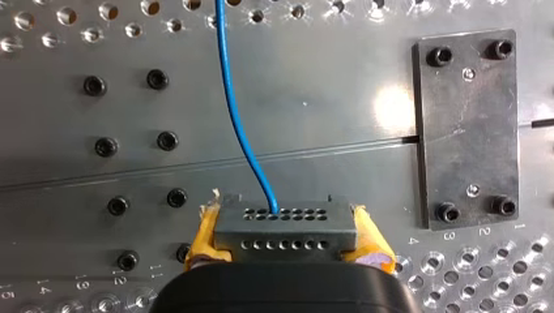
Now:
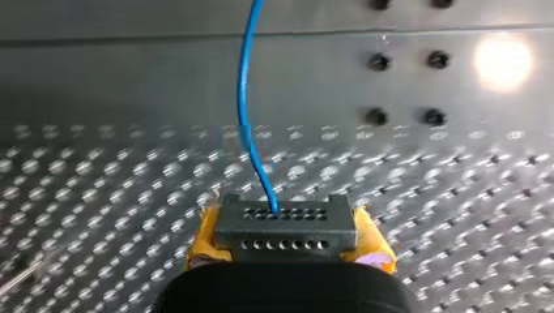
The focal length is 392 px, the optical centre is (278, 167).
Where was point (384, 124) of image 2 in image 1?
[136, 266]
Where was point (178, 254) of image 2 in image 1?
out of view
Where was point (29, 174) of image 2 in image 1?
out of view
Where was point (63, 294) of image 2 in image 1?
out of view
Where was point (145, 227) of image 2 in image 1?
out of view
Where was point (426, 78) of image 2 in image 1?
[167, 217]
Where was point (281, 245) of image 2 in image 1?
moved
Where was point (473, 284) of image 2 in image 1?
out of view
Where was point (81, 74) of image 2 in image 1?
out of view
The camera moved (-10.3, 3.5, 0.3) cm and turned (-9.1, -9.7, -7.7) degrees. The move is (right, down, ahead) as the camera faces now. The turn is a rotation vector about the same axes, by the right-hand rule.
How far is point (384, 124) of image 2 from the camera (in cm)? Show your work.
Match in image 1: (136, 266)
Lens distortion: small
With the camera's turn undone = (136, 266) rotated by (9.1, 9.7, 7.7) degrees = (203, 185)
Parallax in x = 203 - 384 = -181 px
Pixels from centre = 203 - 278 = -75 px
Depth = (focal length * move right - pixels from centre * move ahead) / parallax = (392 * (-10.3) - (-75) * 0.3) / (-181) = (-4037.6 - (-22.5)) / (-181) = -4015.1 / (-181) = 22.2 cm
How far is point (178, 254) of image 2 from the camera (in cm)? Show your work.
Match in image 1: out of view, so can't triangulate
Depth ~ 27.0 cm
